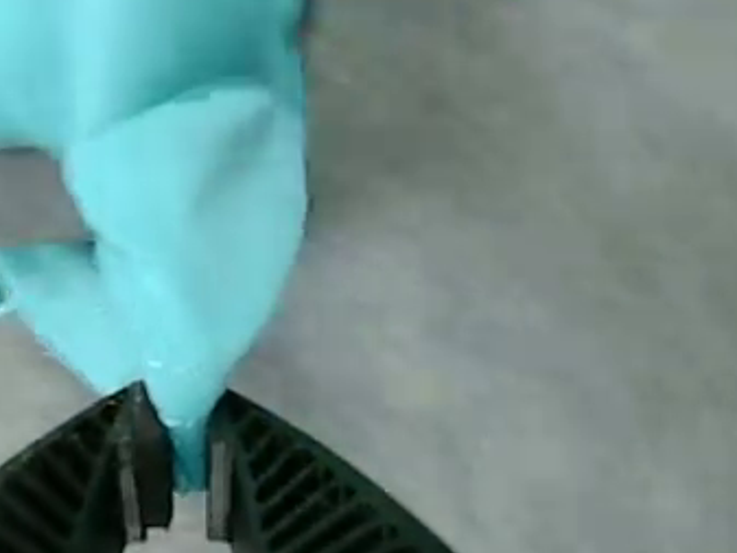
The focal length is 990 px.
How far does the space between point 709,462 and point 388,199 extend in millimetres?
112

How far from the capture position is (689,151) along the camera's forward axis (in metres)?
0.272

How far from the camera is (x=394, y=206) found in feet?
0.873

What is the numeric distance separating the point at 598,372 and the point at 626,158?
57mm

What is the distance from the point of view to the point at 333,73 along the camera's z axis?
10.17 inches

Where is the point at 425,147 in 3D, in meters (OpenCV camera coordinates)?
(0.015, -0.034, 0.264)

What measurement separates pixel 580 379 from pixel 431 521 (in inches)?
2.20

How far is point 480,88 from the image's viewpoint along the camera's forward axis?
263 millimetres

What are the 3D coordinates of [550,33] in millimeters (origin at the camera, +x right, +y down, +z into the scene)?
(46, -62, 262)

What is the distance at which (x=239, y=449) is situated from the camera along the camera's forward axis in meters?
0.119

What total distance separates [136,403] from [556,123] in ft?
0.558

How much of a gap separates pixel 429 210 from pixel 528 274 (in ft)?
0.102

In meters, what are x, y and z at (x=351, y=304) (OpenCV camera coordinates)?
(-0.005, 0.008, 0.269)

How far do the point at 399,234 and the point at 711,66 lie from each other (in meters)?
0.089

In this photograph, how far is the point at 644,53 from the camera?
0.266 meters

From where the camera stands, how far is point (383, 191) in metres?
0.265

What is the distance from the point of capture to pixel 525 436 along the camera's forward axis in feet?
0.919

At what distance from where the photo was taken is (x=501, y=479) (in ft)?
0.924
